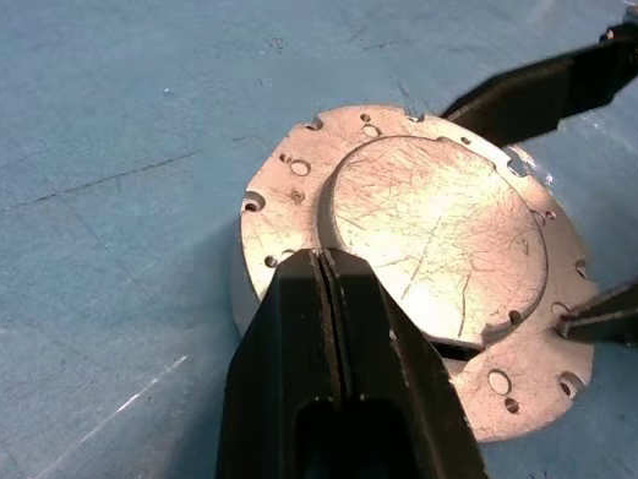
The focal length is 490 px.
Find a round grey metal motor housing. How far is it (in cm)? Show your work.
Pixel: (465, 239)
Edges: (250, 183), (554, 321)
Span in pixels = sqrt((554 - 250)^2 + (321 - 183)^2) = 334 px
Actual span ≈ 7.6 cm
Depth = focal length * actual span / span in pixels = 490 * 7.6 / 334 = 11.1 cm
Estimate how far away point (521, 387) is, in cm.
9.7
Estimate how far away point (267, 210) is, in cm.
11.1
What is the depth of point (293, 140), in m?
0.123
